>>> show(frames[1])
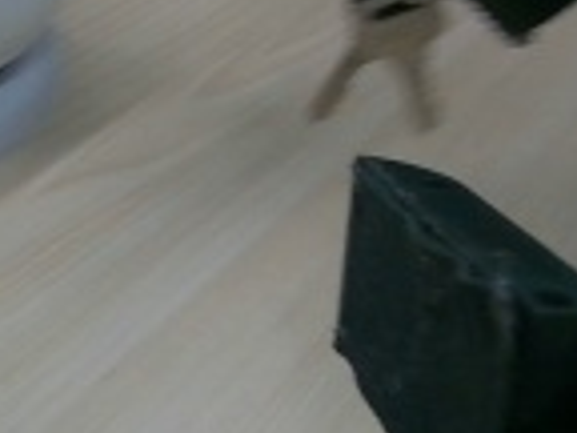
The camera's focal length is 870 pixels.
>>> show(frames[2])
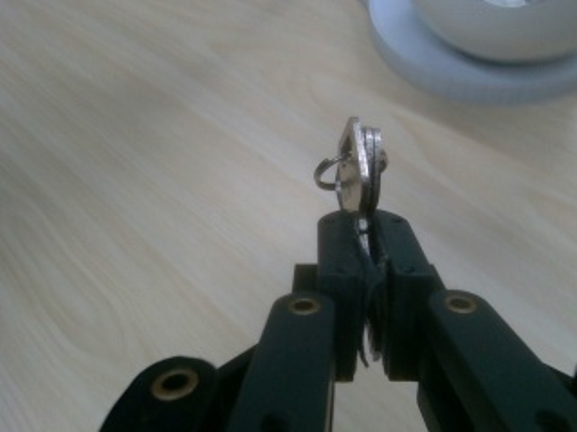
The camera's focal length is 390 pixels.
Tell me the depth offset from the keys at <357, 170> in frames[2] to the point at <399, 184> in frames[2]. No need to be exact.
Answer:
4 inches.
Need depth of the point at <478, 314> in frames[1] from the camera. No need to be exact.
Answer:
3 inches.
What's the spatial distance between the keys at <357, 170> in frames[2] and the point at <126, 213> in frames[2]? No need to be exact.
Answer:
7 inches.
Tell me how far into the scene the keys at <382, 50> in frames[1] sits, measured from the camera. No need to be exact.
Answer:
10 inches.
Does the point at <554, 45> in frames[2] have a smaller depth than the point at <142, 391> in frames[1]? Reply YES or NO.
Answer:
YES.
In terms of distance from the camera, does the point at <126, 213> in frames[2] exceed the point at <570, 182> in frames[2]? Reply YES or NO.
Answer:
YES.
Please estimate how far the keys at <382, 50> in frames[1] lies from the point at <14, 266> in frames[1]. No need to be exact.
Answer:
5 inches.
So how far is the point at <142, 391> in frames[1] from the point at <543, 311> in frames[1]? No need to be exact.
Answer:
7 inches.
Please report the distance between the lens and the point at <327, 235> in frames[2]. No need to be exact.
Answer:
4 inches.
